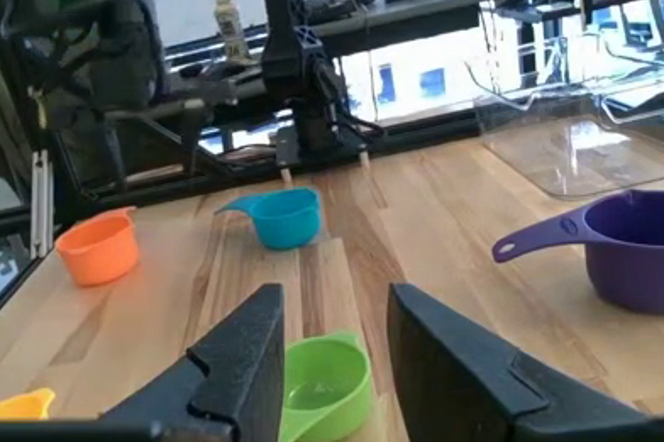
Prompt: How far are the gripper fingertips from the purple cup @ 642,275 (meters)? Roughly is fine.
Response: 0.31 m

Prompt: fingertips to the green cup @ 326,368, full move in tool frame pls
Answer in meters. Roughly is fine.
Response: 0.01 m to the right, 0.16 m down, 0.19 m forward

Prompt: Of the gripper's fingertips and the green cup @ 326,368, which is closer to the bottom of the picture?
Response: the green cup @ 326,368

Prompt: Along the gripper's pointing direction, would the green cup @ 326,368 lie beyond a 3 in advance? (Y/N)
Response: Y

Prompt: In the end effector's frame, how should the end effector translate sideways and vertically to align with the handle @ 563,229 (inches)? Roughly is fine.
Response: 7 in to the right, 3 in down

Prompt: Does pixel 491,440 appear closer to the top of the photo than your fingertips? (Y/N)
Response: N

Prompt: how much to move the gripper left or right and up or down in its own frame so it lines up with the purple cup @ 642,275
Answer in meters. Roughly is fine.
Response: 0.21 m to the right, 0.10 m down

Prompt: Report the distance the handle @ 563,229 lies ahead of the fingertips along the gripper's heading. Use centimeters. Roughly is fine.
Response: 25 cm

